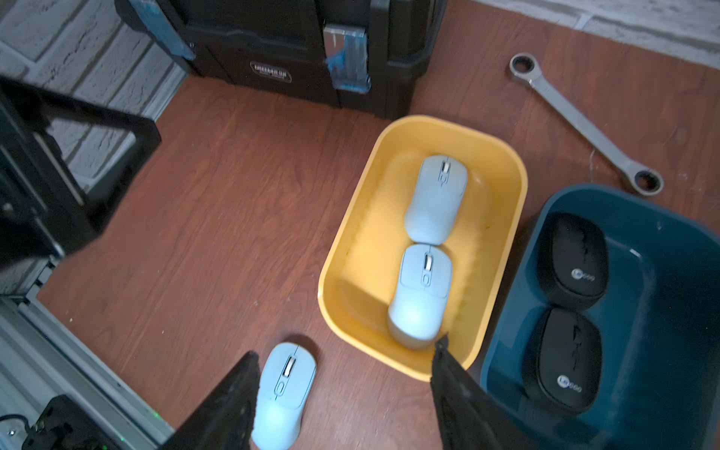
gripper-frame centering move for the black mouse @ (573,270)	23.2 centimetres right, 7.2 centimetres down
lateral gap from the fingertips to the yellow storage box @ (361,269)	0.9 centimetres right
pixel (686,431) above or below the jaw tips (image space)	below
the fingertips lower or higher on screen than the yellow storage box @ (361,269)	lower
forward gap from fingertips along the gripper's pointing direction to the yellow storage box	20.2 centimetres
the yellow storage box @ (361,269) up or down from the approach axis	down
